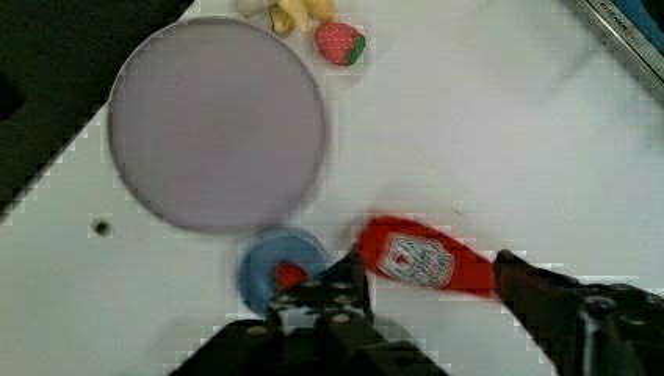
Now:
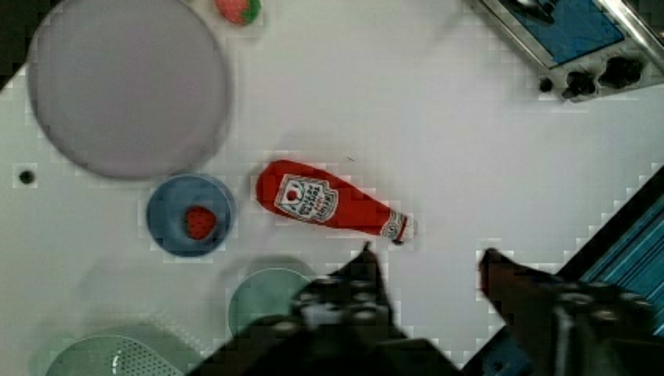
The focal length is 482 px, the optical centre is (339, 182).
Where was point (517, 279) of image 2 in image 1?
on the gripper
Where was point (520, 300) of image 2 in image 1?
on the gripper
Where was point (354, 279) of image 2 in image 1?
on the gripper
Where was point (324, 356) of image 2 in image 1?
on the gripper
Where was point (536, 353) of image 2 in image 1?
on the gripper
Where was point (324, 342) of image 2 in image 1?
on the gripper
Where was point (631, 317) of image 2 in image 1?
on the gripper
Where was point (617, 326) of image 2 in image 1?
on the gripper
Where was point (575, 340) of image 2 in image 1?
on the gripper
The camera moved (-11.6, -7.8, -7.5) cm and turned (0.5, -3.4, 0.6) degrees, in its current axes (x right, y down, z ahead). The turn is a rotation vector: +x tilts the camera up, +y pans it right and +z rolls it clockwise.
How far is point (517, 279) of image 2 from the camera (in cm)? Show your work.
Match in image 1: it moves with the camera, so can't triangulate
Depth ≈ 15.1 cm
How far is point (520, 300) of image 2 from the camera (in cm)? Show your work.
Match in image 1: it moves with the camera, so can't triangulate
Depth ≈ 14.7 cm
